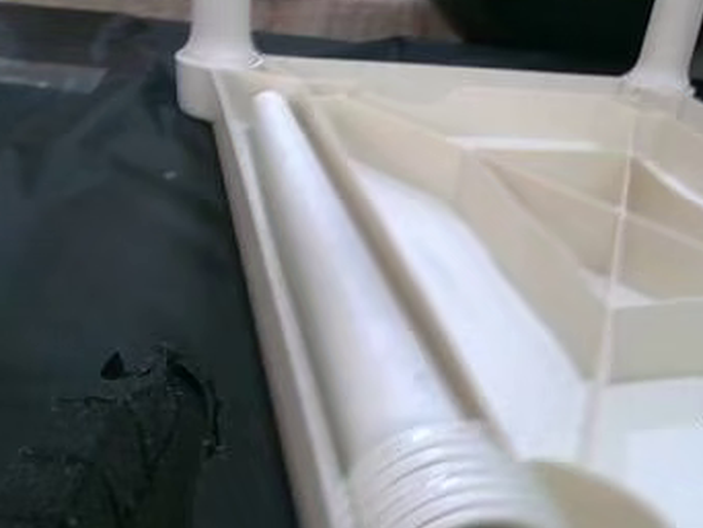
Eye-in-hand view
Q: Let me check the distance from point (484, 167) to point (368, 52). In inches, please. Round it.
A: Somewhere around 13 inches.
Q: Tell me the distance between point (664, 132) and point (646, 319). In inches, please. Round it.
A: It's about 12 inches.
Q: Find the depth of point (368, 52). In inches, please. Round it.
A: Point (368, 52) sits about 29 inches away.
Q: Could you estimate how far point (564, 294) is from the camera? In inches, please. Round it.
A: 14 inches, roughly.
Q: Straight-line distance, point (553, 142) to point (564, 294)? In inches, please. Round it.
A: Around 9 inches.
